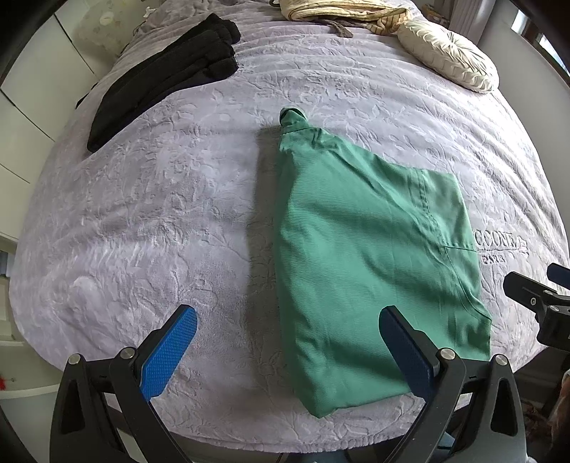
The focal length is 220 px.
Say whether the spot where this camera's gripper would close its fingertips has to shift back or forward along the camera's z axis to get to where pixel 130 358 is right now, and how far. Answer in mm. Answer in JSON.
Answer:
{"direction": "back", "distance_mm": 71}

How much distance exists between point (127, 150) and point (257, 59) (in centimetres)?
34.9

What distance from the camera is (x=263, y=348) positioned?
232mm

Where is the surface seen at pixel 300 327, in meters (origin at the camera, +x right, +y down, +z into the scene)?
(0.013, 0.077, 0.189)

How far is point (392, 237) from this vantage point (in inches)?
8.43

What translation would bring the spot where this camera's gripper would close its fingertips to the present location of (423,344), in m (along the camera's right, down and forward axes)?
(0.055, 0.006, -0.063)

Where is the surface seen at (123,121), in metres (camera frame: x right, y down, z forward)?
(-0.363, -0.271, 0.334)

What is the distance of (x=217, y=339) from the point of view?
0.235 metres

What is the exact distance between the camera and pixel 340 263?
211mm

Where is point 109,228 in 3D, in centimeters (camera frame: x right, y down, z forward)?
(-29.6, -2.3, 28.0)

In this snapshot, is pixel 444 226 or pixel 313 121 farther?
pixel 313 121

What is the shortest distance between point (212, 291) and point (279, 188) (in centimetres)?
14.8

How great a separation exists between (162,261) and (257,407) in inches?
8.87

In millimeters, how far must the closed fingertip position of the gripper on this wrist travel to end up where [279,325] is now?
123

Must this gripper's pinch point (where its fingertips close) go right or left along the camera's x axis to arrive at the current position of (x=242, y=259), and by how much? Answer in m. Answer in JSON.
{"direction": "left", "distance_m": 0.051}

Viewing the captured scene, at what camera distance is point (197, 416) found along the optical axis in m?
0.210

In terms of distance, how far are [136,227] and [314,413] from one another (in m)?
0.335

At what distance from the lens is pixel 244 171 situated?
0.295 m

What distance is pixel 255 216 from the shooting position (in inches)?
10.77

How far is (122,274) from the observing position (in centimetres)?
26.4

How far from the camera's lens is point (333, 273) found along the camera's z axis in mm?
207

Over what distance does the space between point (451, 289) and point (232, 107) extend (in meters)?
0.429

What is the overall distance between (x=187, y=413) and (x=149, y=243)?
0.247 m

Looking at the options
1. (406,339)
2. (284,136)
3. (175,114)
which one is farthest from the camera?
(175,114)

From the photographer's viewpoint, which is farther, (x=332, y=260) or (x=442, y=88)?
(x=442, y=88)

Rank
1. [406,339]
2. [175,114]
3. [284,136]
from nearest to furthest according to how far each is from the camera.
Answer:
[406,339] < [284,136] < [175,114]

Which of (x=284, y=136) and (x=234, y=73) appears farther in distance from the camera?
(x=234, y=73)
